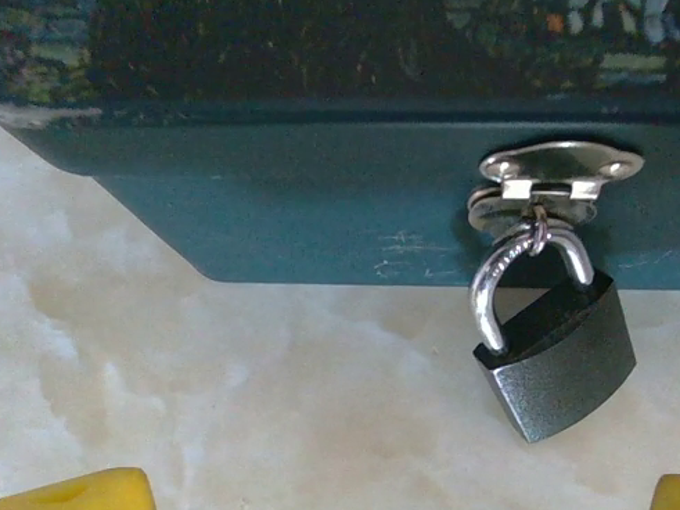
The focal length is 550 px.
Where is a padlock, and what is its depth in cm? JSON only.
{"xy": [561, 355], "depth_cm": 10.9}
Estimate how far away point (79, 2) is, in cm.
7.9
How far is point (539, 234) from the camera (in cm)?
9.5
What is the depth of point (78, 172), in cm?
8.6
